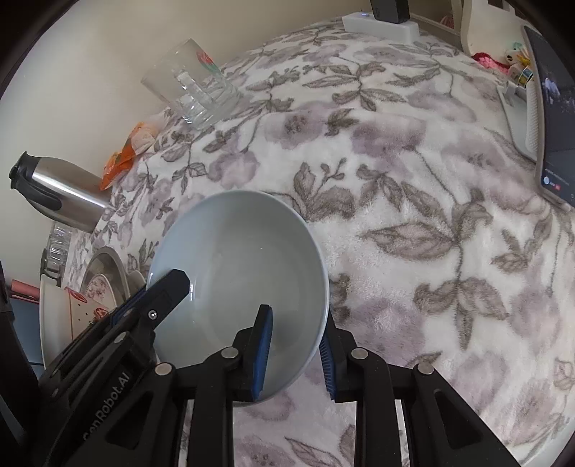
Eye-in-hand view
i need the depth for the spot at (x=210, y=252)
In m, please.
Close to 0.143 m.
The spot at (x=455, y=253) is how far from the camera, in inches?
4.3 in from the camera.
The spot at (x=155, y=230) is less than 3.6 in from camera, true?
No
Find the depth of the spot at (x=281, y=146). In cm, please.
It's 18.0 cm away.
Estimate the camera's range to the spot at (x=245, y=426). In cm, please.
Its depth is about 13.2 cm.
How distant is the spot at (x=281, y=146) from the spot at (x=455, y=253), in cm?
That's roughly 16.2 cm.
